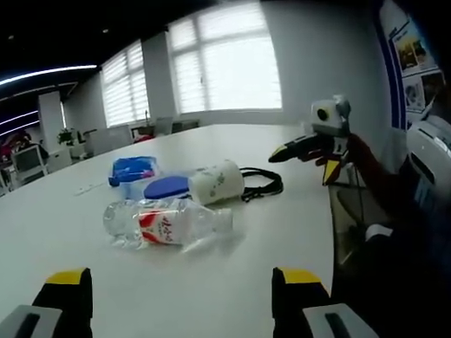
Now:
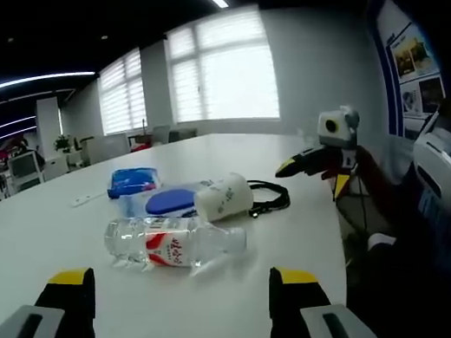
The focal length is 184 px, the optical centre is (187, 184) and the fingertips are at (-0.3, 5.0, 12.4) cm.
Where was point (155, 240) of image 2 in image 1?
[147, 219]
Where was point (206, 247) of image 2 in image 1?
[196, 226]
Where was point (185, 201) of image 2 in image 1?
[181, 187]
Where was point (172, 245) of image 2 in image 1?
[162, 223]
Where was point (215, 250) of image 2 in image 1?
[204, 229]
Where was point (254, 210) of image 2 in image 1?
[246, 194]
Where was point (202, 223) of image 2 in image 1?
[194, 205]
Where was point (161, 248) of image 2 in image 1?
[153, 226]
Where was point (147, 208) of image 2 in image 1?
[145, 193]
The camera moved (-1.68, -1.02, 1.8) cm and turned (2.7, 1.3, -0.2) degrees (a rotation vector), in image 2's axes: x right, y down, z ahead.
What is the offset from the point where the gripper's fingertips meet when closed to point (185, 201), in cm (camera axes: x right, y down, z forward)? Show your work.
Match in image 1: (181, 187)
Lens distortion: small
Corrected for the turn = (181, 187) rotated by (-2.7, -1.3, 0.2) degrees = (177, 196)
Disparity in x = 177 - 185 = -8 px, too small to triangulate
Depth by eye ~ 36.1 cm
Right of the camera = (x - centre x) * depth / focal length = (185 - 187) * 36.1 / 184 = -0.4 cm
Down from the camera = (y - centre y) * depth / focal length = (201 - 184) * 36.1 / 184 = 3.3 cm
From the fingertips = (right, down, depth) - fingertips = (-0.4, 3.3, 36.1) - (-0.3, 5.0, 12.4) = (-0.1, -1.7, 23.7) cm
Between the fingers? no
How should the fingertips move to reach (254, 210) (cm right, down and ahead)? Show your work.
Match in image 1: (246, 194)
Lens distortion: too large to triangulate
Depth by eye ~ 31.0 cm
Right of the camera ~ 12.0 cm
Down from the camera ~ 4.5 cm
From the fingertips = (right, down, depth) - fingertips = (12.0, 4.5, 31.0) - (-0.3, 5.0, 12.4) = (12.3, -0.5, 18.6) cm
Between the fingers? no
